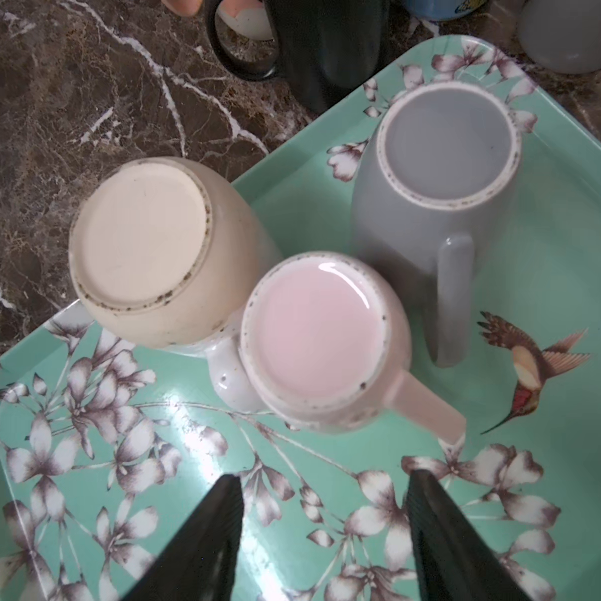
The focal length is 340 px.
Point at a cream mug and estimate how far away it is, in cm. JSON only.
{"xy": [141, 244], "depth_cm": 14.5}
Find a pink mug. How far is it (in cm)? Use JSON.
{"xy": [313, 338], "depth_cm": 11.6}
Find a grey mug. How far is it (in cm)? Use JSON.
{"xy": [442, 150], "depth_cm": 12.7}
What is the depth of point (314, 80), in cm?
23.4
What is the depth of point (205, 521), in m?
0.073
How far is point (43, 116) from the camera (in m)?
0.300
